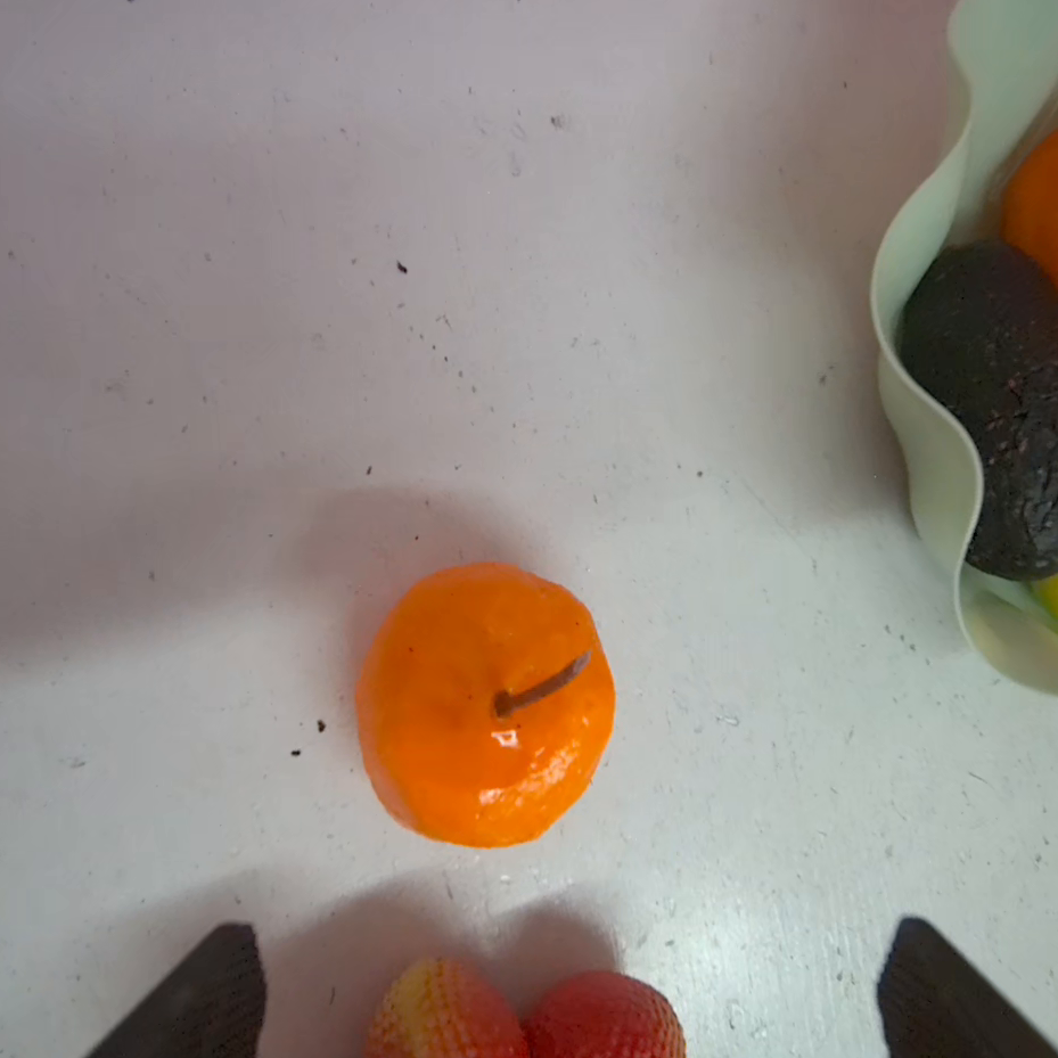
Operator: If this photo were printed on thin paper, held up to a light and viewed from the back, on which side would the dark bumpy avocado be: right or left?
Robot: left
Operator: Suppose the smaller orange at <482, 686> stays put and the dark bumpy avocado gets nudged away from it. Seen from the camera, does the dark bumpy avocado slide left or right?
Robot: right
